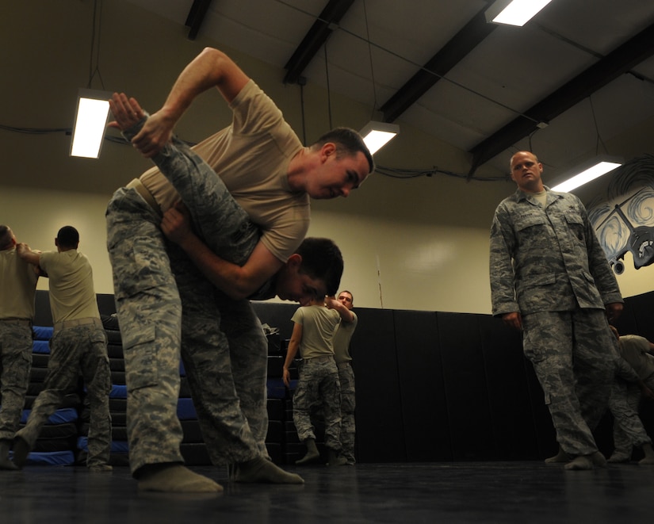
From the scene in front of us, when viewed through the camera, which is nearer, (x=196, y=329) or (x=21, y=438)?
(x=196, y=329)

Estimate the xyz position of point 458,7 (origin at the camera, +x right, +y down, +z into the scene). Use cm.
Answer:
(135, -261, 629)

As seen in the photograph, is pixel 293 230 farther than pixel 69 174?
No

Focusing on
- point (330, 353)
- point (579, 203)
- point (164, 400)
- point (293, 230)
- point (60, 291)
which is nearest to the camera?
point (164, 400)

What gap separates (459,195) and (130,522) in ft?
27.0

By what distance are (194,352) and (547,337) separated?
1705 mm

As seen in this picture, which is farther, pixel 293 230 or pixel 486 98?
pixel 486 98

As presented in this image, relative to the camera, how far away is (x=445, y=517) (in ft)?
2.68

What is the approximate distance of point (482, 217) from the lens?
8.70 meters

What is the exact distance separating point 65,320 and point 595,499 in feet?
11.1

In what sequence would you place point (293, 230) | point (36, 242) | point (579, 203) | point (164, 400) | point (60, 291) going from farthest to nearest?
point (36, 242) → point (60, 291) → point (579, 203) → point (293, 230) → point (164, 400)

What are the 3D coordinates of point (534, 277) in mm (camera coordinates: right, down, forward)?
(968, 74, 2863)

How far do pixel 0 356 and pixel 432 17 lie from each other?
205 inches

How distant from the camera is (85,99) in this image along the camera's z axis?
5.23m

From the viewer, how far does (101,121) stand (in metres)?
5.54

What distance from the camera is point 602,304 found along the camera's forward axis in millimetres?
2773

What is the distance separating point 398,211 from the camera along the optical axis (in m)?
8.23

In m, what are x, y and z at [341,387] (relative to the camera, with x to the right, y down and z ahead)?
(0.12, 1.05, 5.16)

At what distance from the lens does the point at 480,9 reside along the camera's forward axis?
6.27 m

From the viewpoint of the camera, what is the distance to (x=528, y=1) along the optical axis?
4.65 meters

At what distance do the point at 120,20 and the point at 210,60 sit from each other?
6602 millimetres

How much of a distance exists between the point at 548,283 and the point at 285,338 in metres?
4.16

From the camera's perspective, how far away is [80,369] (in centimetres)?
372
